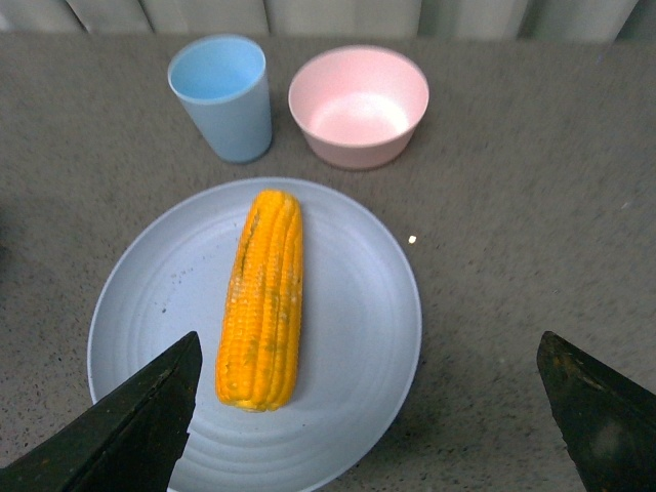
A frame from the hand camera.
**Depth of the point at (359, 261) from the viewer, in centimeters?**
about 30.8 cm

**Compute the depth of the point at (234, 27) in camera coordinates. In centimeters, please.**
about 46.8 cm

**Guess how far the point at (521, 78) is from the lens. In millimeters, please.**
about 412 mm

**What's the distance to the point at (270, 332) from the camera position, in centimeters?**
about 24.4 cm

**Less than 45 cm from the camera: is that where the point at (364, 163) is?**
yes

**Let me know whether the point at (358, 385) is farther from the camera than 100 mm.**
yes

